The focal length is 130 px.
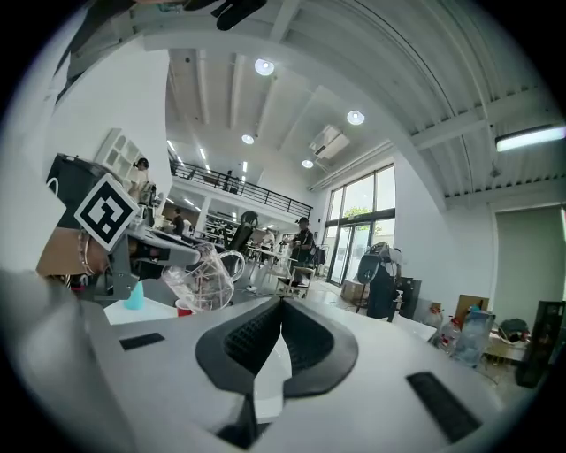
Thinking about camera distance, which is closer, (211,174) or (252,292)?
(252,292)

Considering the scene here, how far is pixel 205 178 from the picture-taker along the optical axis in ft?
19.241

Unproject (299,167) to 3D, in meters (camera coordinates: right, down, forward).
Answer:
(0.887, -3.615, 7.389)

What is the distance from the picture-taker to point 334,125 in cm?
420.8

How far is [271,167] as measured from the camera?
689.7 cm

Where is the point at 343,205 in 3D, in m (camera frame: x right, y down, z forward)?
(2.671, -1.052, 5.655)

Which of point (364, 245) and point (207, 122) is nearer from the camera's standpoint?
point (364, 245)

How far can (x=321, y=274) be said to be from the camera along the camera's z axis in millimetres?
5717

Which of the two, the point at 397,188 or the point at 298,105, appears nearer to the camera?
the point at 397,188

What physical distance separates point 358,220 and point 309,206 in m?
3.377

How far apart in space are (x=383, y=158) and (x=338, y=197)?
2780mm

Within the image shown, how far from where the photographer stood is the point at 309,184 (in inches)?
301.38

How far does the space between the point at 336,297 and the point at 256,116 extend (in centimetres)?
764.7

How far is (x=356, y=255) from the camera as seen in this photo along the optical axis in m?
4.266

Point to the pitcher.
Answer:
(202, 276)

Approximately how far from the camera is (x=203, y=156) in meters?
6.190

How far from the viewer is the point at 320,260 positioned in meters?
5.690

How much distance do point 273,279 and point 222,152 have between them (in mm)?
6661
